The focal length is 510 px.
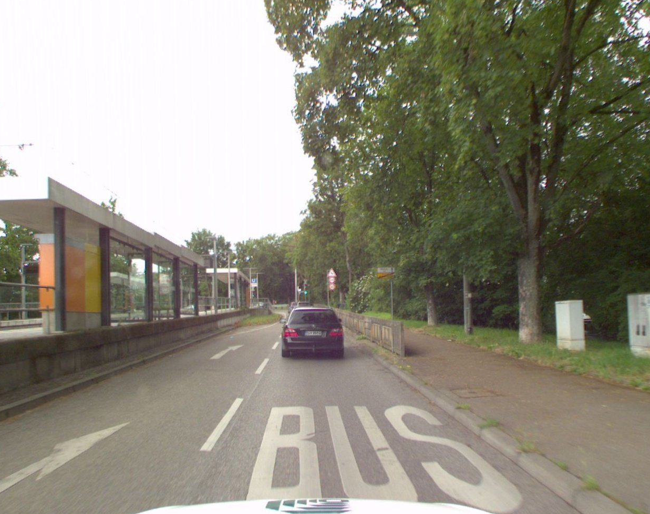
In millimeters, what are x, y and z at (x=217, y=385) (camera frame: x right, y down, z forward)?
(-2048, 2414, 9366)

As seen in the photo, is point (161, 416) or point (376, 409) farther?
point (376, 409)

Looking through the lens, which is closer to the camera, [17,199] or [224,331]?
[17,199]

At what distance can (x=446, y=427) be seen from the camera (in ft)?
20.4

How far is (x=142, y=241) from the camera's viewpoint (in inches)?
577

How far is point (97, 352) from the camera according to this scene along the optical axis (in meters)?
11.1

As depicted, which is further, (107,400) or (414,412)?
(107,400)

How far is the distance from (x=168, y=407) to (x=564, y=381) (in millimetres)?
6321

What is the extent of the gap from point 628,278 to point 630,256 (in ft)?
16.0

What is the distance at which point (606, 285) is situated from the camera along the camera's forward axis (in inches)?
598

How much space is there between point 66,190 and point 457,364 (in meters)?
8.85

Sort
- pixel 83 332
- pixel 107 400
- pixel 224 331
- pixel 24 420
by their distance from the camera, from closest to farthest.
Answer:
pixel 24 420, pixel 107 400, pixel 83 332, pixel 224 331

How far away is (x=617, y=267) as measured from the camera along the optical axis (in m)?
16.2

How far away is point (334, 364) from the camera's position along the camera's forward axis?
41.7ft

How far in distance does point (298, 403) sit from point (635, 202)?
1281cm

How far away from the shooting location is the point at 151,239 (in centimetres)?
1551

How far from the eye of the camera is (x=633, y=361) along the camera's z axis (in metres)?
9.08

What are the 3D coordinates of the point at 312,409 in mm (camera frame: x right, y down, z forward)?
(-196, 2224, 7332)

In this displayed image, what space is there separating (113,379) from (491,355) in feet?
28.3

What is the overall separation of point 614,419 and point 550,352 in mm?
5284

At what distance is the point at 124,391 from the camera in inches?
344

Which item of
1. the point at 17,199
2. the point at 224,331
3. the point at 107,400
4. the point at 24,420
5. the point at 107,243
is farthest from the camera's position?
the point at 224,331

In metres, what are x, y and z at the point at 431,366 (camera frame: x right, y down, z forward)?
(2.26, 2.36, 10.96)
